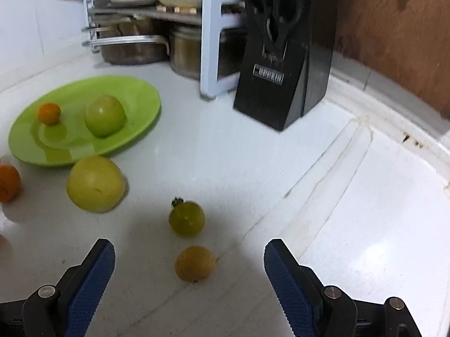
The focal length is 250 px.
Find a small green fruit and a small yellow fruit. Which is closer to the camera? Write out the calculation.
Small green fruit: pixel (186, 218), depth ≈ 18.4 cm
Small yellow fruit: pixel (195, 263), depth ≈ 15.8 cm
Compare the depths: 15.8 < 18.4
Answer: small yellow fruit
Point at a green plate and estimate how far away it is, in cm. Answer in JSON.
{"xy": [142, 99], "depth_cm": 32.8}
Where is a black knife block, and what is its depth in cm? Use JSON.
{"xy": [290, 42], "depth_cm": 23.2}
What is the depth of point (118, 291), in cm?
16.1
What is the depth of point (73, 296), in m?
0.069
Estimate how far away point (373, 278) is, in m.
0.158
